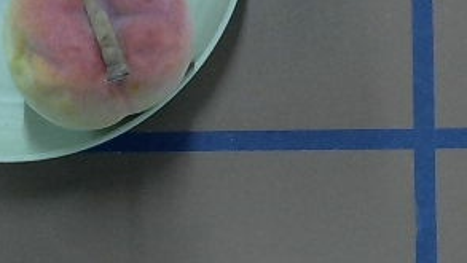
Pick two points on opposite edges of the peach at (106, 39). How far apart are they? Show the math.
True span: about 7.7 cm
Opposite edges: (7, 39), (192, 39)
Span in the image = 192 - 7 = 185 px
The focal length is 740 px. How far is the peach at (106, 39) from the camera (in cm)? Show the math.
Distance = focal length * true span / span in the image = 740 * 7.7 / 185 = 30.8 cm
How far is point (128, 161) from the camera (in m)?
0.370
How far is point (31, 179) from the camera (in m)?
0.373
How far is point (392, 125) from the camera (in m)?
0.360
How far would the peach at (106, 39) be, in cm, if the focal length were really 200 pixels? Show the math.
Distance = focal length * true span / span in the image = 200 * 7.7 / 185 = 8.3 cm
